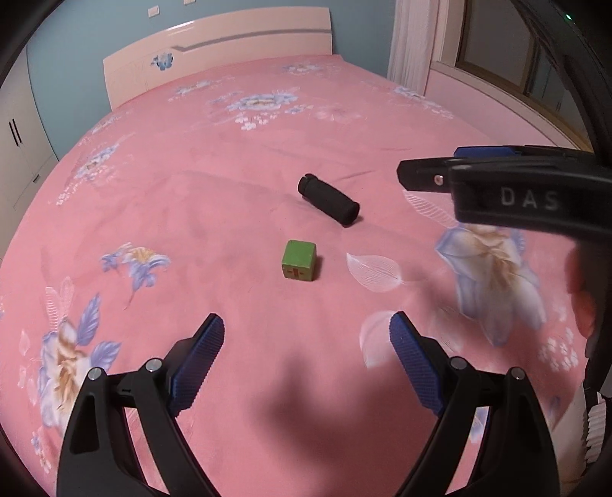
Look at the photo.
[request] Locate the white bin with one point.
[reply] This image doesn't seem to have a white bin in it.
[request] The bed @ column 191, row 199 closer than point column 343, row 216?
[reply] No.
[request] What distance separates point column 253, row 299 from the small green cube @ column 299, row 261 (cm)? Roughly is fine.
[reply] 6 cm.
